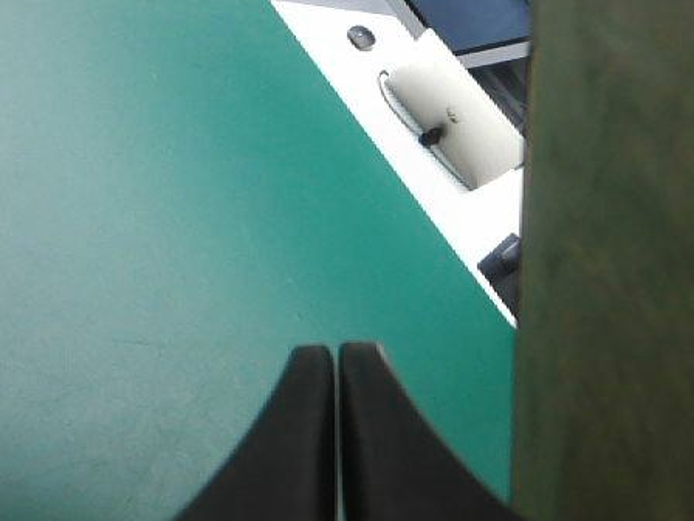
How far back from the lens is point x=240, y=286? Use millimetres. Roughly is fine. Return JSON.

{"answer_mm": 579}

How far does point x=36, y=366 lie from the point of view of this shot? Use millimetres. Roughly is fine. Return JSON.

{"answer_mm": 419}

the depth at point x=216, y=363? Use millimetres. Roughly is fine. Return JSON.

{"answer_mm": 516}

Is point x=90, y=382 more remote from the camera than point x=95, y=47? Return JSON.

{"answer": false}

How far into the scene is point x=50, y=199, counting from the camera? Use millimetres. Roughly is fine. Return JSON.

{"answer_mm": 495}

How far back from the lens is point x=87, y=123? Use millimetres. Roughly is fine. Return JSON.

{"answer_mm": 565}

